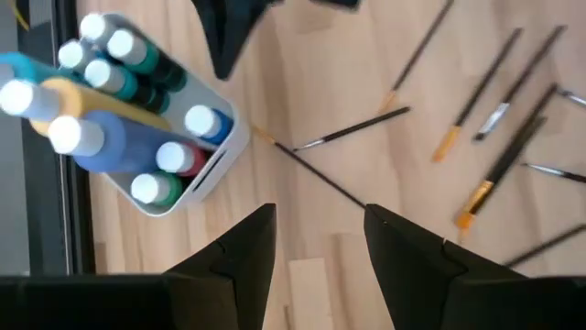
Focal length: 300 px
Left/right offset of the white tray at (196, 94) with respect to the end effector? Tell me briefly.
I'd say 134mm to the left.
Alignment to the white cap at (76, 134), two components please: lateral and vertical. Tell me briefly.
Correction is 164mm to the left and 7mm up.
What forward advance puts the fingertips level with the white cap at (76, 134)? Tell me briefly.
Close to 104mm.
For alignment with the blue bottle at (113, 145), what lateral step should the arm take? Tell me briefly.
Close to 152mm to the left.
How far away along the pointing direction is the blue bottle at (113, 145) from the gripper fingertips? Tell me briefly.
124mm or so.
